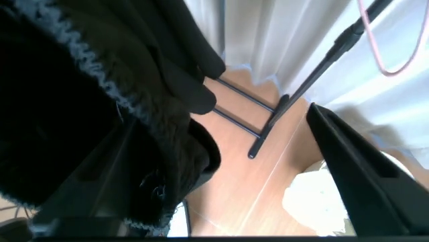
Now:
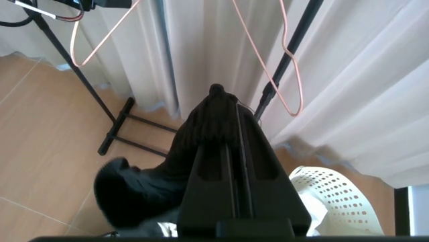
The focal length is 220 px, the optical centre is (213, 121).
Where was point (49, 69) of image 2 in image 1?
out of view
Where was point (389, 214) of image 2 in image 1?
out of view
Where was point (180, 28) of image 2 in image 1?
out of view
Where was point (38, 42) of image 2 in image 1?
out of view
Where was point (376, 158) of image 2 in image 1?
out of view
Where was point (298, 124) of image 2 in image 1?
[362, 94]
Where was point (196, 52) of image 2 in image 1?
out of view
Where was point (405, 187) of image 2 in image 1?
out of view
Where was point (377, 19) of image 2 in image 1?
out of view
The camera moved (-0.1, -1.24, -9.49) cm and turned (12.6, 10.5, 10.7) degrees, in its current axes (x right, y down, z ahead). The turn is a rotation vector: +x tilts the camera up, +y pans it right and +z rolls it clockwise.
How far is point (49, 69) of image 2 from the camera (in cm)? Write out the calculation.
Same point in image 1: out of view, so can't triangulate
Estimated depth ≈ 155.5 cm
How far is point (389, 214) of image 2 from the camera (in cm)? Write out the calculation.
Same point in image 1: out of view, so can't triangulate
Estimated depth ≈ 122.9 cm
